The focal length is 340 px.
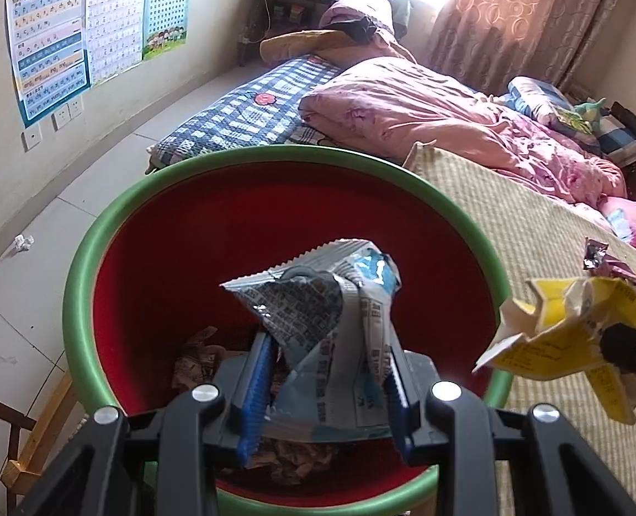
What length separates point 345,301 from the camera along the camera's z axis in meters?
0.099

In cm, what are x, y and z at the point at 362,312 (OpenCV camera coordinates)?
(1.3, 1.6, 9.9)

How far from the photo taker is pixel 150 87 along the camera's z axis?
160.7 cm

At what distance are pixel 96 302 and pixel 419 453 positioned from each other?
0.149m

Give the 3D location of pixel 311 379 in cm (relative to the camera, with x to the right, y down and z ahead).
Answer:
(-0.2, 3.6, 9.8)

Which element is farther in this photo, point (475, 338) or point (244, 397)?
point (475, 338)

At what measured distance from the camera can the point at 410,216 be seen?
24.3 cm

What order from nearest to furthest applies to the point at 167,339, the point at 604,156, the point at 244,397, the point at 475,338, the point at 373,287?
the point at 244,397 < the point at 373,287 < the point at 475,338 < the point at 167,339 < the point at 604,156

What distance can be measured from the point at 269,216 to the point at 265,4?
279.3cm

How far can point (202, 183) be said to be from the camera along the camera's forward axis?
0.219 m

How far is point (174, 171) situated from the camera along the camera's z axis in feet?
0.646

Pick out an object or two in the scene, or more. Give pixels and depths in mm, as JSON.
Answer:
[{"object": "carton", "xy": [573, 333], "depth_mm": 111}, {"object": "crumpled grey-and-blue wrapper", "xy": [325, 311], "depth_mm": 103}, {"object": "pink quilt", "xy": [441, 123], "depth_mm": 902}]

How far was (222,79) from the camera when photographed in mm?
2201

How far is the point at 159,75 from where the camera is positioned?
1.619 metres

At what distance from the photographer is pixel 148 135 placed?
1.606 meters

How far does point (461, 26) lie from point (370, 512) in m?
2.951

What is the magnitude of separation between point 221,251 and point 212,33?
2338 millimetres

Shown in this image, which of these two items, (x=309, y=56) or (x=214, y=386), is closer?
(x=214, y=386)
